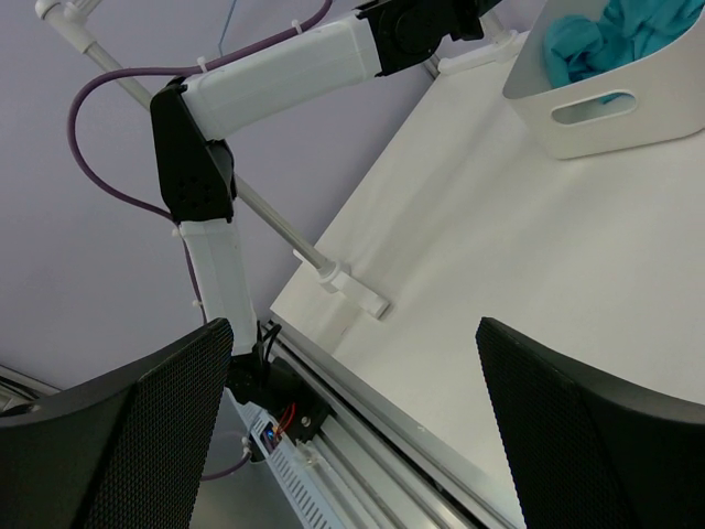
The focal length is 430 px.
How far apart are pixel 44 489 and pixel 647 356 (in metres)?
0.401

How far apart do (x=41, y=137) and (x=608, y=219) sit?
824 mm

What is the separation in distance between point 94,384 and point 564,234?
0.485 m

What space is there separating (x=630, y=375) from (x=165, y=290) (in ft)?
2.498

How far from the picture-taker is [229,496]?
62.1 centimetres

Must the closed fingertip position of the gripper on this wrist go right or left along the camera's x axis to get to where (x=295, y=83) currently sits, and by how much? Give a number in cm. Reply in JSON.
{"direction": "left", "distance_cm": 5.4}

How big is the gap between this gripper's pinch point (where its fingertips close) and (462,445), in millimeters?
321

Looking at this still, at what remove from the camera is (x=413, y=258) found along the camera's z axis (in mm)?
648

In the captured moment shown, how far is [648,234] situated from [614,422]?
41.5cm

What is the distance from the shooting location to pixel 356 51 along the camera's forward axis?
1.238 ft

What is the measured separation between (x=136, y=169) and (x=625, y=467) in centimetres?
85.1

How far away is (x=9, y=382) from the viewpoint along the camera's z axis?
0.709 m

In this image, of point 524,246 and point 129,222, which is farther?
point 129,222

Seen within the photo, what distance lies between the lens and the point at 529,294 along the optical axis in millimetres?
462

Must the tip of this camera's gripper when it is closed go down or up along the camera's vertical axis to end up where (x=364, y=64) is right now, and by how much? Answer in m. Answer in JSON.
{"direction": "up", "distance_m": 0.203}

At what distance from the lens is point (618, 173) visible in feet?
1.547

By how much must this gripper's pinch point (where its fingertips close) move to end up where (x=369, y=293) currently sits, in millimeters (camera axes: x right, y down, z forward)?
(21, 17, 496)

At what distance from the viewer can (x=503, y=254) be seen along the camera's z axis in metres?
0.522

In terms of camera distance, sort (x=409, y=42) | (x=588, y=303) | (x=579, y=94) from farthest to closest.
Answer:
(x=579, y=94) → (x=588, y=303) → (x=409, y=42)

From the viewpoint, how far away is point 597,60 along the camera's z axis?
1.800 feet

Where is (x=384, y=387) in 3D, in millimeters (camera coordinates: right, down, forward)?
(35, 146, 533)

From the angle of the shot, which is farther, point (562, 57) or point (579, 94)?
point (562, 57)

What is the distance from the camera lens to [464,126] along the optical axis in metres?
0.774

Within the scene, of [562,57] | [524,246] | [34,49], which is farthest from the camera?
[34,49]

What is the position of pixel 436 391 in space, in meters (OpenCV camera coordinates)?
(0.087, 0.134, 0.472)

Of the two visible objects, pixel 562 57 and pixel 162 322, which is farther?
pixel 162 322

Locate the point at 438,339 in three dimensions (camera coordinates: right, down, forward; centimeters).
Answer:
(9.8, 8.4, 51.6)
